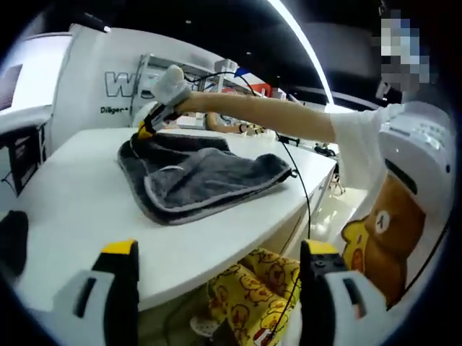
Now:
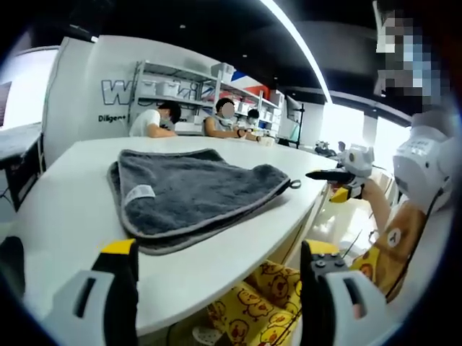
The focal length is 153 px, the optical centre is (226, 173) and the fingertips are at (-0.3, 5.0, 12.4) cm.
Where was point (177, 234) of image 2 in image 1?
[191, 208]
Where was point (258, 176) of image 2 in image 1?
[262, 163]
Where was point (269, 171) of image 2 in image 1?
[273, 159]
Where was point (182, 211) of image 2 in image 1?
[194, 188]
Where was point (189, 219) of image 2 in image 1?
[202, 194]
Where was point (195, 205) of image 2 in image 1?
[205, 183]
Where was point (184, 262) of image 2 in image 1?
[199, 232]
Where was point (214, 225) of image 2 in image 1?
[224, 201]
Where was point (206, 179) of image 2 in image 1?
[214, 164]
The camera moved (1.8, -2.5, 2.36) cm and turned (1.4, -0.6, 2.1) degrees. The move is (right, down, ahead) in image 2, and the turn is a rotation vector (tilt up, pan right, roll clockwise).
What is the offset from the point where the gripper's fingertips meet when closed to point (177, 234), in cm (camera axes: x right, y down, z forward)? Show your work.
In image 1: (191, 208)
Lens distortion: too large to triangulate
Depth by eye ≈ 16.4 cm
Right of the camera ≈ -5.9 cm
Down from the camera ≈ 7.2 cm
From the fingertips = (right, down, depth) − fingertips = (-5.9, 7.2, 16.4) − (-0.3, 5.0, 12.4) = (-5.6, 2.2, 4.0) cm
If I closed now, would that point be between the fingertips? no
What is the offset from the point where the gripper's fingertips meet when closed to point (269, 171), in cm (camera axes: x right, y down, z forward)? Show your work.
In image 1: (273, 159)
Lens distortion: small
Corrected for the turn = (273, 159) rotated by (-1.4, 0.6, -2.1) degrees = (274, 161)
Shift in y = 161 − 171 = -10 px
Pixels from centre = 161 − 173 = -12 px
Depth = (focal length × move down − pixels from centre × move ahead) / shift = (153 × (-2.5) − (-12) × 2.36) / (-10) = (-382.5 − (-28.32)) / (-10) = -354.18 / (-10) = 35.4 cm
Right of the camera ≈ 10.2 cm
Down from the camera ≈ -0.6 cm
From the fingertips = (right, down, depth) − fingertips = (10.2, -0.6, 35.4) − (-0.3, 5.0, 12.4) = (10.5, -5.6, 23.0) cm
If I closed now, would that point be between the fingertips? no
